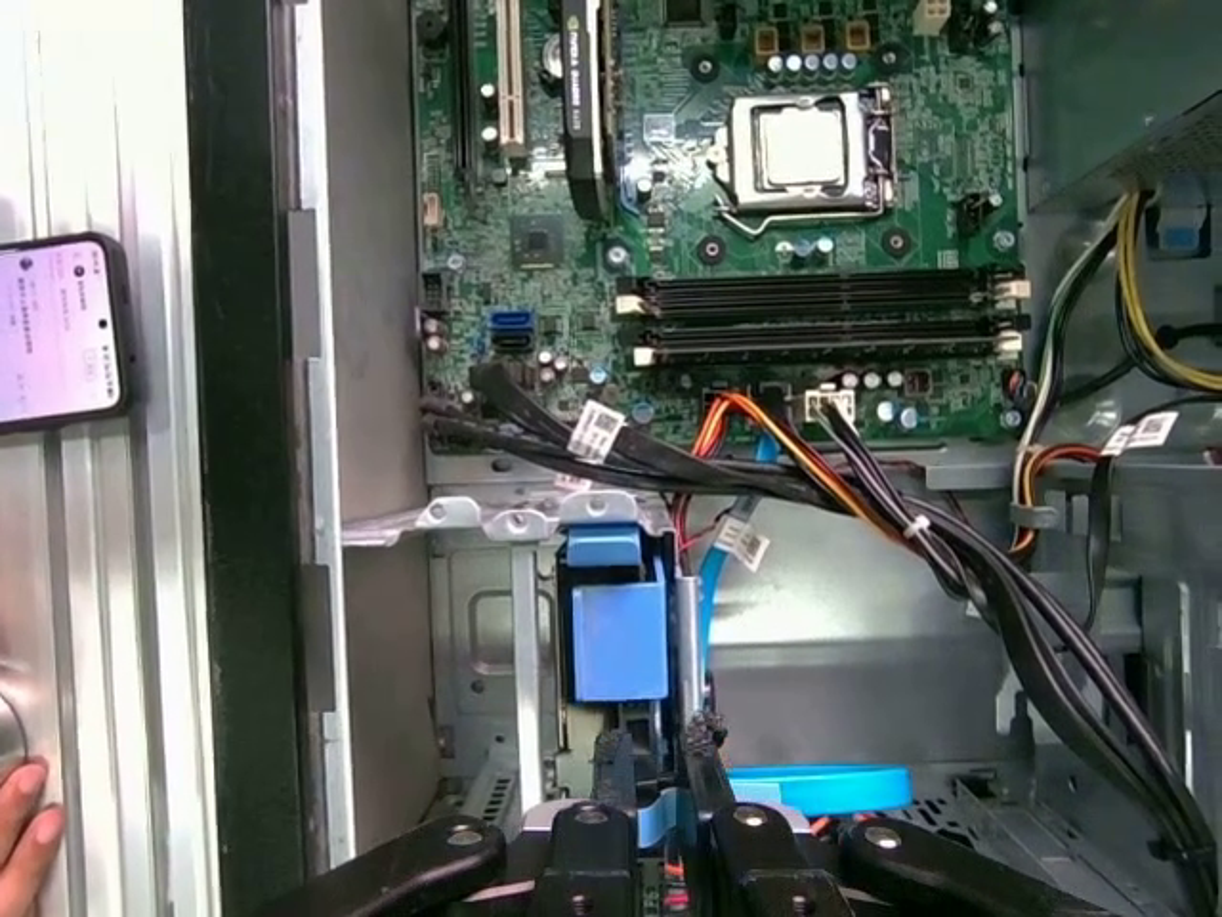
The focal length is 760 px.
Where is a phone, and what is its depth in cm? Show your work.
Location: (65, 285)
Edges: (62, 238), (66, 423)
Apparent size = √((66 - 62)² + (423 - 238)²) = 185 px
Real size ≈ 8.0 cm
Depth = focal length · real size / apparent size = 760 · 8.0 / 185 = 32.9 cm
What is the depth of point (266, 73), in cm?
15.5
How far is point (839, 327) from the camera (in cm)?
29.7
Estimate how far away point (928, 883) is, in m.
0.092
